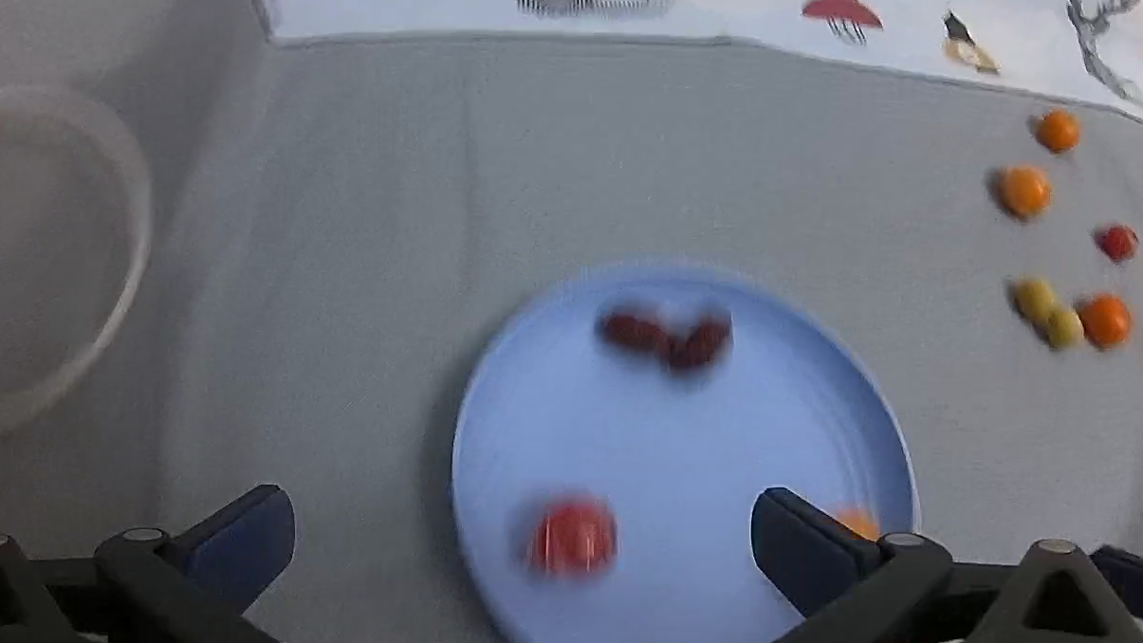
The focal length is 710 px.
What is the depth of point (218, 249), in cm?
32.4
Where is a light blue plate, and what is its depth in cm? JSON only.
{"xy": [561, 415], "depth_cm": 29.3}
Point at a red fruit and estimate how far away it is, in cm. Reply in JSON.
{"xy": [577, 530], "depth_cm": 24.7}
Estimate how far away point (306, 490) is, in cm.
26.9
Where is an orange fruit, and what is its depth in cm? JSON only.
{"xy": [1104, 317], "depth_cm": 35.1}
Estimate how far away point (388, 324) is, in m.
0.317
